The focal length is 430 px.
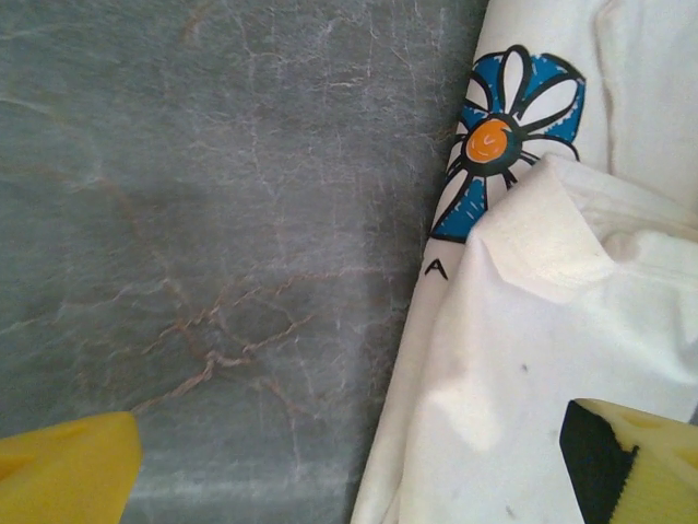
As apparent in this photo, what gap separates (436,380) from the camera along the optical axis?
0.148m

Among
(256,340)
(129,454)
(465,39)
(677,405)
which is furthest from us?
(677,405)

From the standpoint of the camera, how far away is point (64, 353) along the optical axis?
0.123 meters

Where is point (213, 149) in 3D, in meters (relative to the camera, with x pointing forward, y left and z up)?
(0.136, 0.043, 0.036)

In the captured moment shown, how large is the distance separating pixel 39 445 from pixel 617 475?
10.2 cm

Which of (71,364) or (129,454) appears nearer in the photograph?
(129,454)

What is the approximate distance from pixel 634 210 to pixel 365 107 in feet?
0.404

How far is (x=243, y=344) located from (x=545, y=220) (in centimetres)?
11.0

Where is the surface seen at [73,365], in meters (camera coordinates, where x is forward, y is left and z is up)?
(0.125, 0.081, -0.031)

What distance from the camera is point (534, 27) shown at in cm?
15.0

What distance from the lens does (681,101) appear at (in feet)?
0.659

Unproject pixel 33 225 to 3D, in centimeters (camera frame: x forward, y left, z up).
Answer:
(11.8, 8.8, 1.0)

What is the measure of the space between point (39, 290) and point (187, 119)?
0.066m

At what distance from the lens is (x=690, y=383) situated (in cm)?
20.6

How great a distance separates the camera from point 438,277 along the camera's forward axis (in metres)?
0.155

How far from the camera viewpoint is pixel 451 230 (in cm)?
15.5

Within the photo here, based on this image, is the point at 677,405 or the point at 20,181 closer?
the point at 20,181

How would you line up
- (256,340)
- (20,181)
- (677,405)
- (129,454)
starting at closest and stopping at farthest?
(129,454) < (20,181) < (256,340) < (677,405)

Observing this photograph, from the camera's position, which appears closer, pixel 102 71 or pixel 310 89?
pixel 102 71

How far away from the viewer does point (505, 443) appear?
169 millimetres

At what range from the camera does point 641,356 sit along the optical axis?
0.637ft

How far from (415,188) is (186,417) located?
115 millimetres

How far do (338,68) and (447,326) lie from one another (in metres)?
0.098
